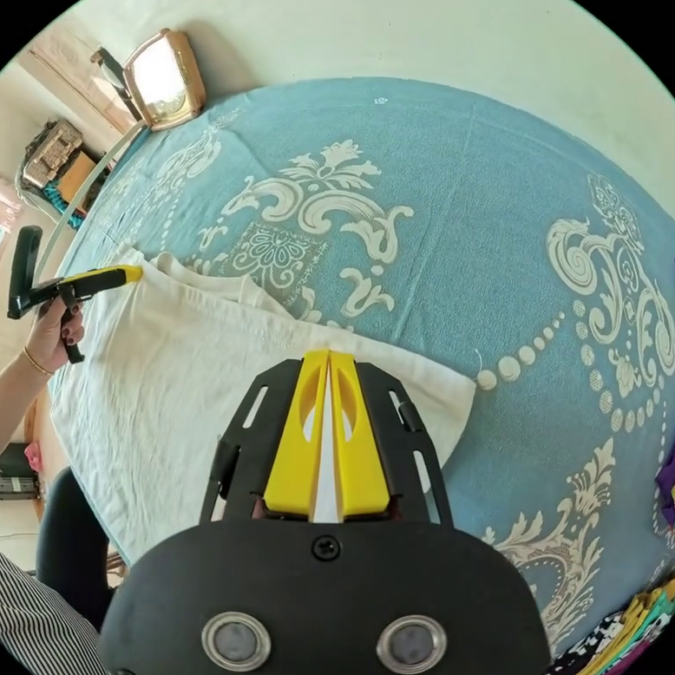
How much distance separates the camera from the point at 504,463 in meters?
0.172

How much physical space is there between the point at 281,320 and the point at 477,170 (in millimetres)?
335

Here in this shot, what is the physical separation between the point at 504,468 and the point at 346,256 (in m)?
0.274

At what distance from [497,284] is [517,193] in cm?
15.6

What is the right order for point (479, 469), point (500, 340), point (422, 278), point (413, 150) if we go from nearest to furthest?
point (479, 469) < point (500, 340) < point (422, 278) < point (413, 150)

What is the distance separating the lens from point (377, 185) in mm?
289

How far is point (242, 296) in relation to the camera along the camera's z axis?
284mm

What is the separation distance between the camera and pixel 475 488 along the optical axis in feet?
0.564

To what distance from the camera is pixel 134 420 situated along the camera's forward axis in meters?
0.276

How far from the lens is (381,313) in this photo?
243 millimetres

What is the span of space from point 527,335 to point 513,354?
27mm

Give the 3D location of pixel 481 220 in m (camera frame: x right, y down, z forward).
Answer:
(0.172, -0.141, 0.244)

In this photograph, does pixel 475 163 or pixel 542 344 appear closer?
pixel 542 344

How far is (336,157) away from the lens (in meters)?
0.323

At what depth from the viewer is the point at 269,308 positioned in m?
0.269

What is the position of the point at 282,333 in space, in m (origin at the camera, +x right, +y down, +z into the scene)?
(-0.059, -0.005, 0.256)

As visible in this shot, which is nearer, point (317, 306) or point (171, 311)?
point (317, 306)

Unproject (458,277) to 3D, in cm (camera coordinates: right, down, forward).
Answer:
(12.7, -6.5, 23.4)

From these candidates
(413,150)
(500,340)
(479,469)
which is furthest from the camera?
(413,150)

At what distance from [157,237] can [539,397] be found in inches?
25.67

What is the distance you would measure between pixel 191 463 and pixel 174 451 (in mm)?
33

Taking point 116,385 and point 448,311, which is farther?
point 116,385

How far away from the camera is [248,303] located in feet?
0.912
